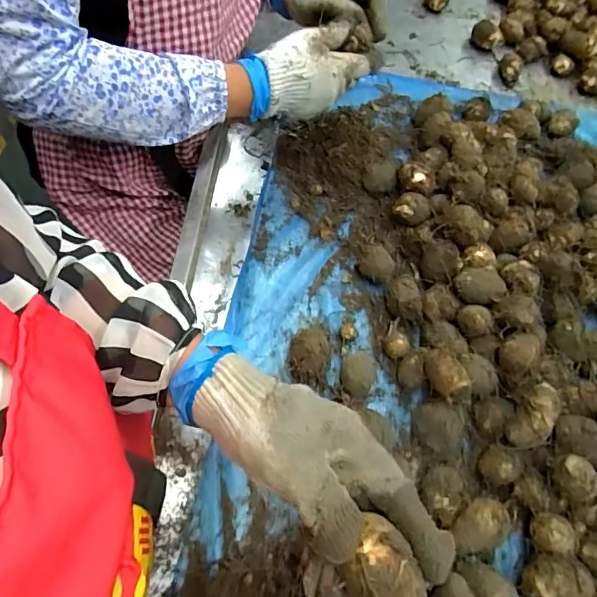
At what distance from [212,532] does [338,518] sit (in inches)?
8.59

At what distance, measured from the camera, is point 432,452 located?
0.483m

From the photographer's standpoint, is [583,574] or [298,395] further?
[583,574]

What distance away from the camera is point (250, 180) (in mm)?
618

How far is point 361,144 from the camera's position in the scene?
633 millimetres

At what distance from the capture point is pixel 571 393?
18.91 inches

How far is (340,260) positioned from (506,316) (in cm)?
18.9

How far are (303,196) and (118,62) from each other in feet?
0.875

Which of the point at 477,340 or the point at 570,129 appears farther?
the point at 570,129

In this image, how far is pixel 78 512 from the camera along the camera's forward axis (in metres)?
0.215

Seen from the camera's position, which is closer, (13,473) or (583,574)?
(13,473)

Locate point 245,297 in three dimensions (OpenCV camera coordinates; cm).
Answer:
(-6.1, -0.2, 54.1)

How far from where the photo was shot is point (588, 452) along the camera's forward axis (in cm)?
45.3

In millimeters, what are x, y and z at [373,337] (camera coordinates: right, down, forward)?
(82, 42, 539)

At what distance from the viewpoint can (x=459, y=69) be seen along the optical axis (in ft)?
2.579

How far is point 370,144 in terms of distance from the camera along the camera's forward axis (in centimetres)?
64.3

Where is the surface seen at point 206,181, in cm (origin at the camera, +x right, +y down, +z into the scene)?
(-11.7, -14.8, 59.4)

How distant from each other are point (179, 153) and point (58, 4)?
23.3 centimetres

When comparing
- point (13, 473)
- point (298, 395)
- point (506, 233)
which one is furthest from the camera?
point (506, 233)

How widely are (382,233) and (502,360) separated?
0.198 meters

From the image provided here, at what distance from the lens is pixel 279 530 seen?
44.1cm

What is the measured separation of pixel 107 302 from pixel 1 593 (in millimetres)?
186

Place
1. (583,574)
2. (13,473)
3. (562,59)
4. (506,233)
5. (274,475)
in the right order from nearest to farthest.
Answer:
1. (13,473)
2. (274,475)
3. (583,574)
4. (506,233)
5. (562,59)
